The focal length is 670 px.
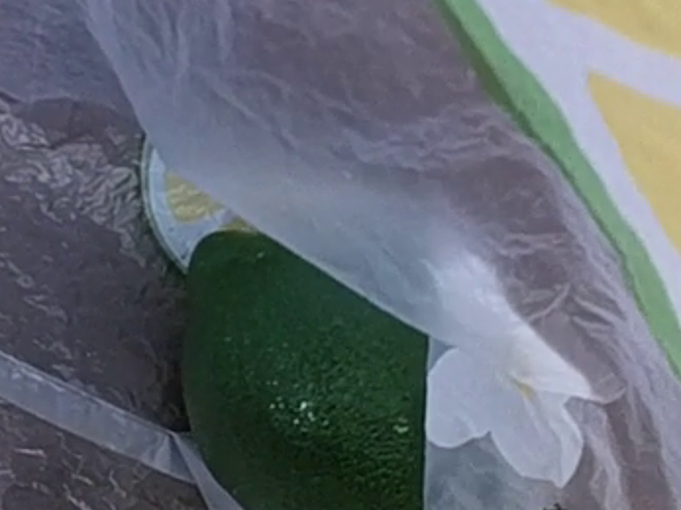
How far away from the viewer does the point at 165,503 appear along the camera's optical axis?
15.2 centimetres

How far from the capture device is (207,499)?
0.513 feet

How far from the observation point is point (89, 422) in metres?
0.150

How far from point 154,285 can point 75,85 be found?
5.8 centimetres

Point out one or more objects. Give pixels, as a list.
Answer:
- green lime [309, 408]

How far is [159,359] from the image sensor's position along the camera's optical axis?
159 millimetres

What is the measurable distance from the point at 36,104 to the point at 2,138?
0.042ft

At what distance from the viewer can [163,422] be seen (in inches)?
6.16

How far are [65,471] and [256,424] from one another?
0.175ft

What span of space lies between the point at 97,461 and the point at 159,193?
0.229 ft

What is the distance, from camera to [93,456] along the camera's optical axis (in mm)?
149

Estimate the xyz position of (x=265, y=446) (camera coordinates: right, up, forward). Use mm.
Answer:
(-15, -39, 131)

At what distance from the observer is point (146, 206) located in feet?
0.541

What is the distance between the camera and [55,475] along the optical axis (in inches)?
5.68

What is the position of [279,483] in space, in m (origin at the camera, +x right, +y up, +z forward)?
(-0.012, -0.047, 0.132)
